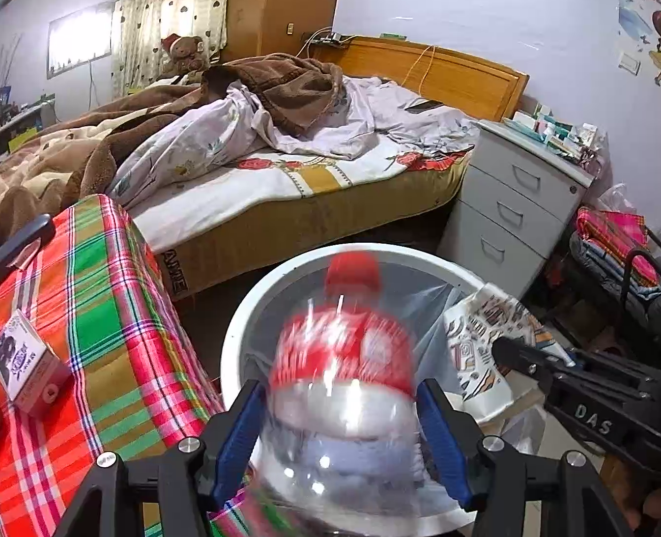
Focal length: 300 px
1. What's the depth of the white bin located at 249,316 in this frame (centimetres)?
It's roughly 20.2 cm from the lens.
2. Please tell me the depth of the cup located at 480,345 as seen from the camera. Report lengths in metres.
It's about 0.168 m away.
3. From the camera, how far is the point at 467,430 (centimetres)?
7.4 cm, roughly.
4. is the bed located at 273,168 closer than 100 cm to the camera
Yes.
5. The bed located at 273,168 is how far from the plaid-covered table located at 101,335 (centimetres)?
approx 56.1 cm
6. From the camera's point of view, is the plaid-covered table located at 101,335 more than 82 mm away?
Yes.
